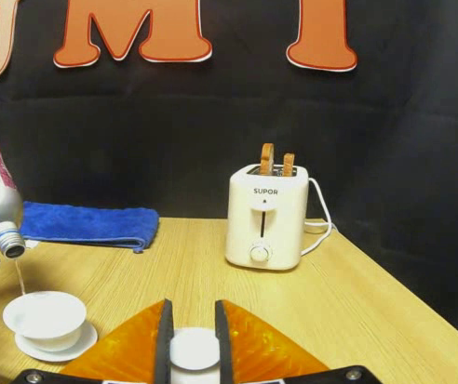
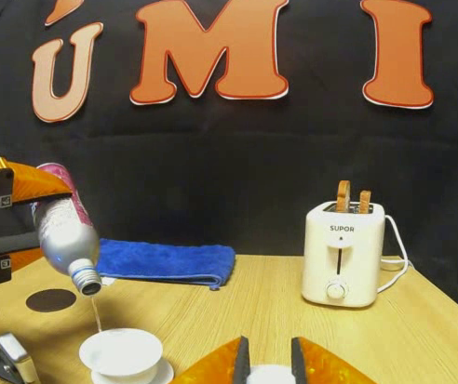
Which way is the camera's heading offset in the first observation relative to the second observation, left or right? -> right
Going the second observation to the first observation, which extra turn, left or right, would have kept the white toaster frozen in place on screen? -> left
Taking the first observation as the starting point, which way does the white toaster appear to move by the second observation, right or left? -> right
